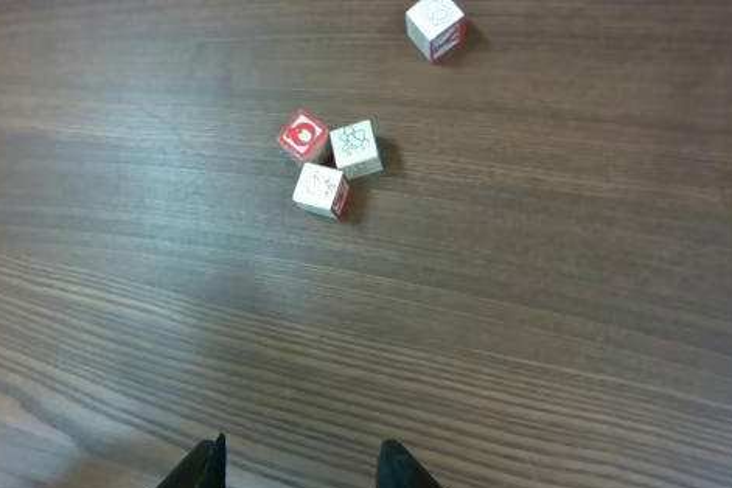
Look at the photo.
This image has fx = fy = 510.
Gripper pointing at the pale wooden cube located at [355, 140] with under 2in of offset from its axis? yes
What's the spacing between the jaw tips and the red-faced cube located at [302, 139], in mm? roughly 310mm
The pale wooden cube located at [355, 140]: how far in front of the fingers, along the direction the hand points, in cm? roughly 29.7cm
